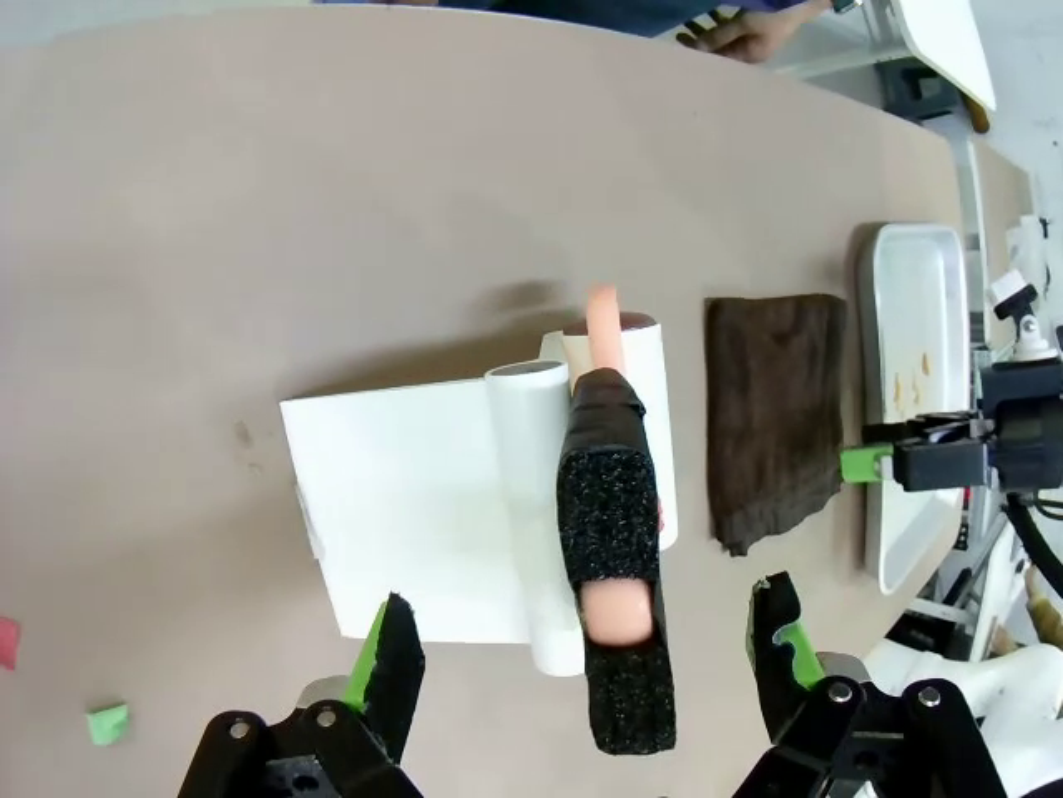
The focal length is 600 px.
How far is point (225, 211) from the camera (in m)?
0.20
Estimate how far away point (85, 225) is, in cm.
16.4
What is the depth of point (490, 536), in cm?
20.3
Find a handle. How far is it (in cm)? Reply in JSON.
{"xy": [612, 566], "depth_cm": 12.1}
